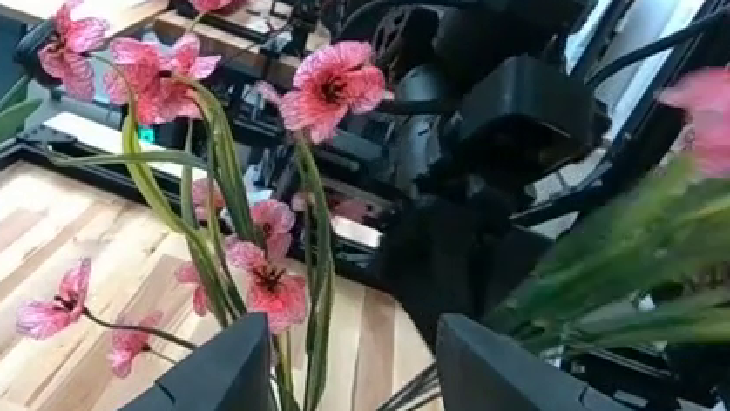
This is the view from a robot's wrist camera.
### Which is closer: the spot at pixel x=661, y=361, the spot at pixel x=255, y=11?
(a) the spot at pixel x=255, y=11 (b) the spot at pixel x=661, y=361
(b)

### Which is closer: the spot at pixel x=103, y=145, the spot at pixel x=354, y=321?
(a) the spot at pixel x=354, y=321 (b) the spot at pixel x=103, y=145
(a)

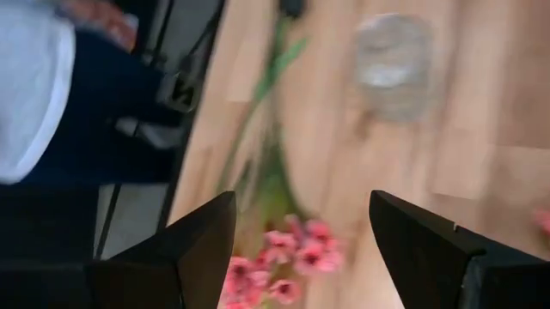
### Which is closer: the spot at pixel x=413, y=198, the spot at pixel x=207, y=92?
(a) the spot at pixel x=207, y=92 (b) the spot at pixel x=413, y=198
(b)

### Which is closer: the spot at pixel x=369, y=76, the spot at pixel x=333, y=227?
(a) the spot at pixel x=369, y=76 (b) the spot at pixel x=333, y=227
(a)

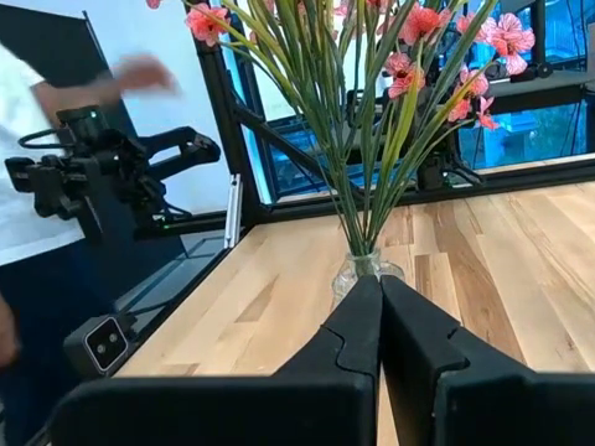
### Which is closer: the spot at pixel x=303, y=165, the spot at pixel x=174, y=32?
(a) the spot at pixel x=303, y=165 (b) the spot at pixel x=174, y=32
(a)

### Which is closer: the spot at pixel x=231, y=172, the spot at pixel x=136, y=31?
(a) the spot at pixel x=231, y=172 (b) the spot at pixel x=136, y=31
(a)

